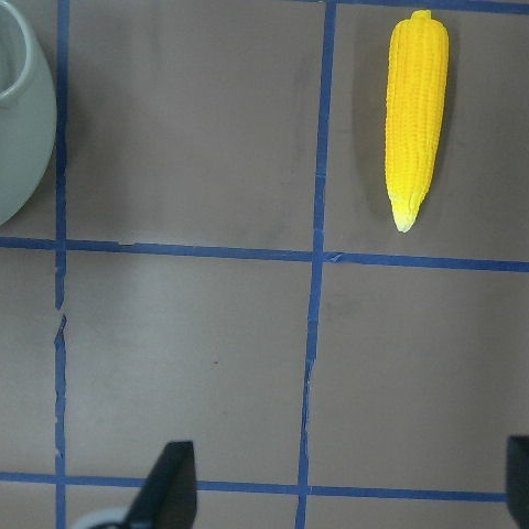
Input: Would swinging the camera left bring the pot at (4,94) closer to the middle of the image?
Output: Yes
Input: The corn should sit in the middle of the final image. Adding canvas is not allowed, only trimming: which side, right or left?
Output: Left
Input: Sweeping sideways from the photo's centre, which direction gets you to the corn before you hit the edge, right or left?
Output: Right
